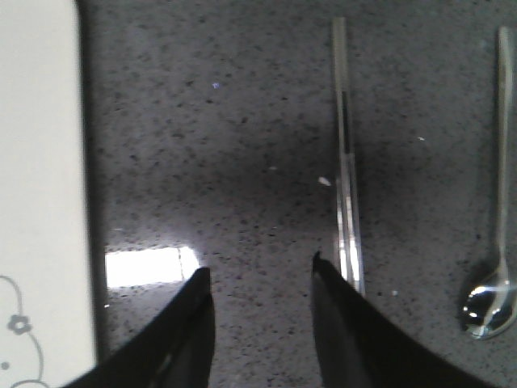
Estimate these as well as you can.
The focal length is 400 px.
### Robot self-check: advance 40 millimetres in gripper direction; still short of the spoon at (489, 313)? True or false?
true

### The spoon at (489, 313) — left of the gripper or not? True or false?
false

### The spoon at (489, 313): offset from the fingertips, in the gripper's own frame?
right: 134 millimetres, then down: 83 millimetres, then forward: 98 millimetres

